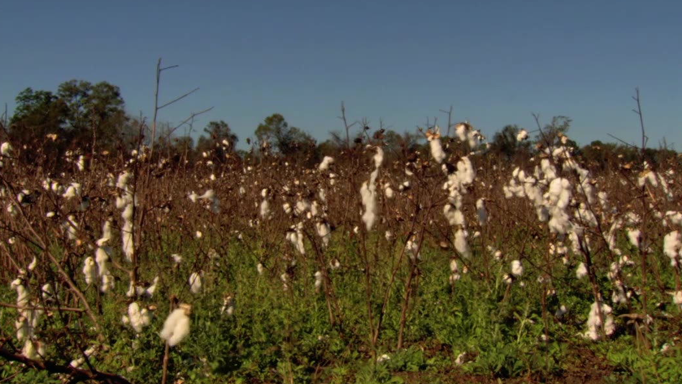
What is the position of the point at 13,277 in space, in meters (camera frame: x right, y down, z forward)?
(-2.89, 0.75, 4.93)

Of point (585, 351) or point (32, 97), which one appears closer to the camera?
point (585, 351)

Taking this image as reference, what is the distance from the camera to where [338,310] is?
3939mm

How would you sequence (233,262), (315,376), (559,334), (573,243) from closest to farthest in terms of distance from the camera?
(315,376) → (559,334) → (573,243) → (233,262)

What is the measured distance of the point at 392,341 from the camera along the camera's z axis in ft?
12.4

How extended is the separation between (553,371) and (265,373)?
1.66 metres

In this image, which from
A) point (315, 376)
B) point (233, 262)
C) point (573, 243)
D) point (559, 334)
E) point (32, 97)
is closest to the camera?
point (315, 376)

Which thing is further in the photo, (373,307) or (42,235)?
(373,307)

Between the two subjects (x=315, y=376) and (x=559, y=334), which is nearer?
(x=315, y=376)

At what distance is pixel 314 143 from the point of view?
6.92 meters

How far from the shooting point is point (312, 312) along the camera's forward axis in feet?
13.7

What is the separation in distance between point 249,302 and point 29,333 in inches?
68.4

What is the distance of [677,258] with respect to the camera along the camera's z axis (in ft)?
13.6

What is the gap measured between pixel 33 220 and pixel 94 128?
3.66 feet

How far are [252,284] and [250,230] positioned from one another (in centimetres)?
214

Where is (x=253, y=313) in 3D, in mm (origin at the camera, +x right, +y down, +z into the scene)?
(-626, 869, 4055)

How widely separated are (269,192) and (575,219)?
224cm

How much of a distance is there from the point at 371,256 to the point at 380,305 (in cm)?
145

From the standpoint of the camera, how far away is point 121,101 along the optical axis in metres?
28.7

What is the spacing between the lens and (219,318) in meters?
3.55

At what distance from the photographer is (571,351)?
3597 mm

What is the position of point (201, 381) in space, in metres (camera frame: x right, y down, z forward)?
(-0.76, 1.03, 3.07)

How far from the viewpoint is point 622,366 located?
3263 millimetres
